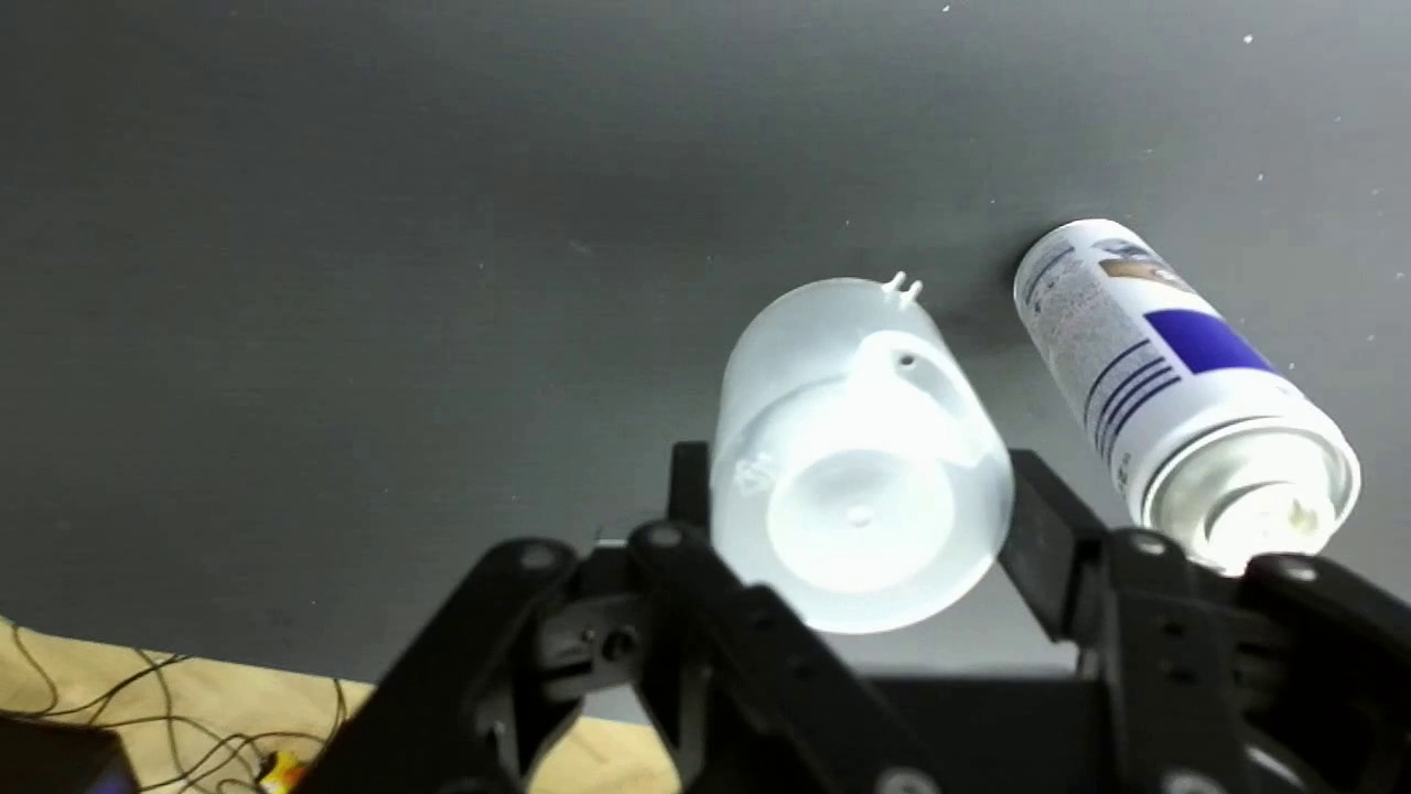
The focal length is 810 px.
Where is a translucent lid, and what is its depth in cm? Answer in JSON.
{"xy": [860, 463], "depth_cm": 15.6}
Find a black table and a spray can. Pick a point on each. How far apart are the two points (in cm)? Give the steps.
Black table: pixel (332, 331), depth ≈ 44.0 cm
Spray can: pixel (1184, 387), depth ≈ 24.9 cm
Offset across the image ≈ 35.3 cm
Depth offset = 44.0 − 24.9 = 19.1 cm
Total distance = √(offset across the image² + depth offset²) = √(35.3² + 19.1²) = 40.1 cm
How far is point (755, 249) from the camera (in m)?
0.395
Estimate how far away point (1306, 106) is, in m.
0.340
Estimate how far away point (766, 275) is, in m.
0.401
